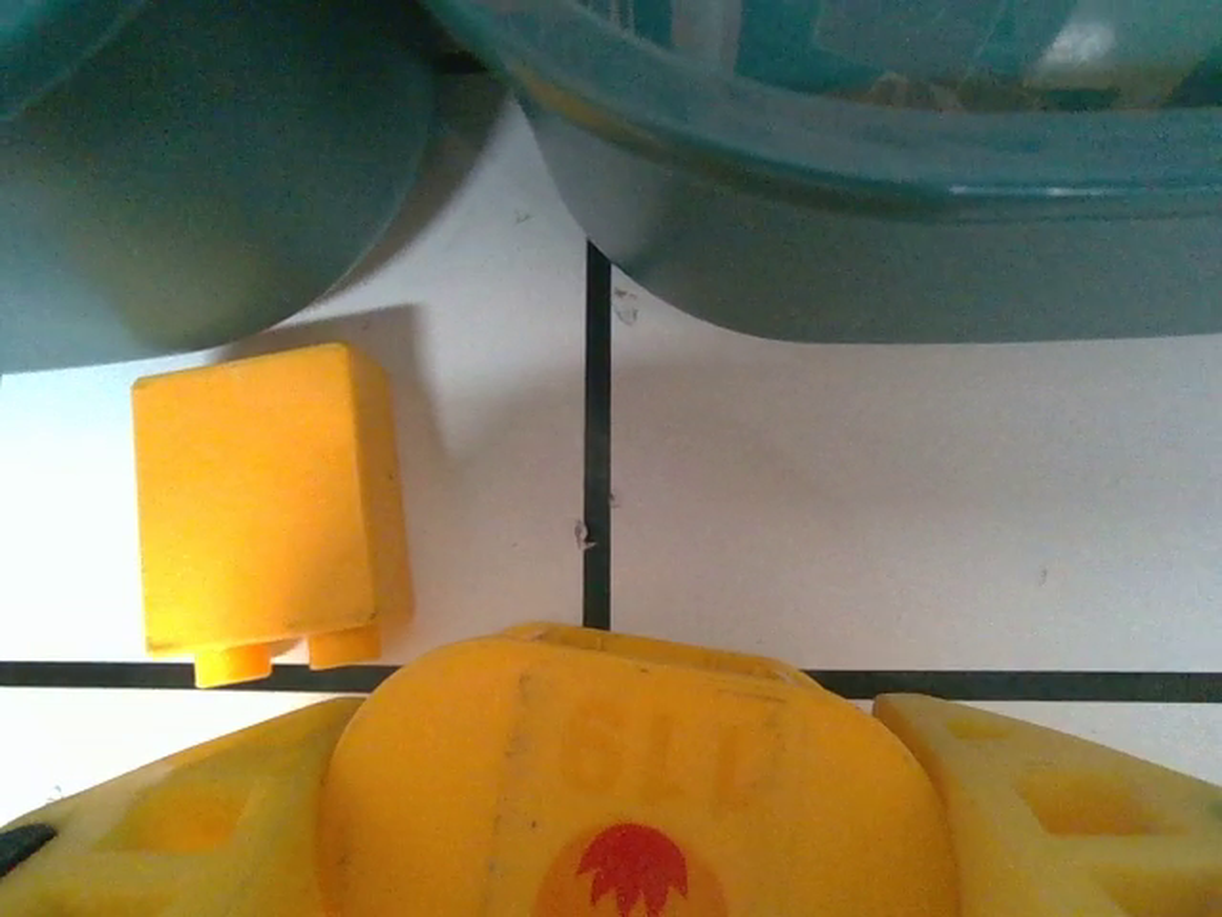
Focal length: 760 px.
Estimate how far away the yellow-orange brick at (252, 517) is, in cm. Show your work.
True size ≈ 3.4 cm
Opposite edges: (138, 531), (401, 499)
Apparent size = √((401 - 138)² + (531 - 499)²) = 265 px
Distance from the camera = focal length · true size / apparent size = 760 · 3.4 / 265 = 9.8 cm
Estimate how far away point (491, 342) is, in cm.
11.6
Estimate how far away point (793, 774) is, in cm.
6.9
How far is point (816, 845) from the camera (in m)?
0.068
